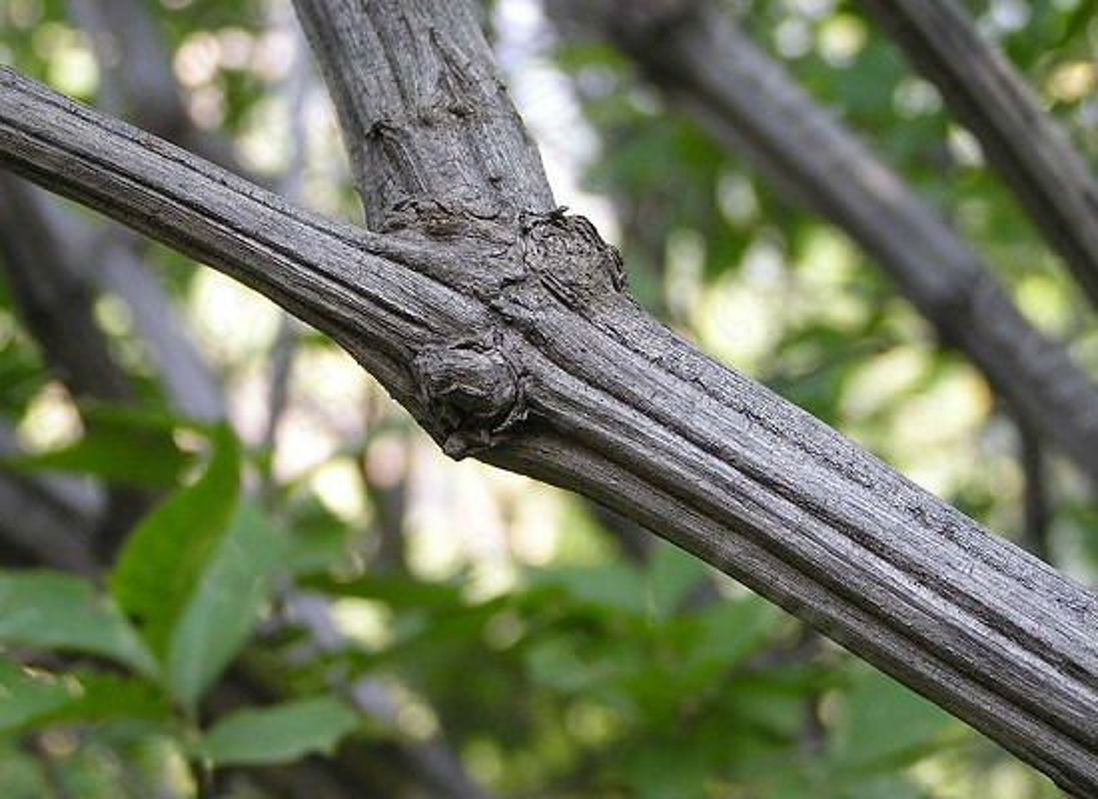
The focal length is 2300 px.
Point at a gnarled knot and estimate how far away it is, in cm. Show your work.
Position in the image: (470, 394)
Opposite edges: (448, 344), (492, 444)
Apparent size = √((492 - 448)² + (444 - 344)²) = 109 px
Real size ≈ 1.5 cm
Depth = focal length × real size / apparent size = 2300 × 1.5 / 109 = 31.7 cm
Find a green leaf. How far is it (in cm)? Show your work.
Position in the image: (176, 546)
Opposite edges: (138, 620), (234, 438)
Apparent size = √((234 - 138)² + (620 - 438)²) = 206 px
Real size ≈ 4.4 cm
Depth = focal length × real size / apparent size = 2300 × 4.4 / 206 = 49.1 cm
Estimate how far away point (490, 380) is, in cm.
32.4
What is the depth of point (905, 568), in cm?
31.9
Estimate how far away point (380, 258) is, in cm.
33.0
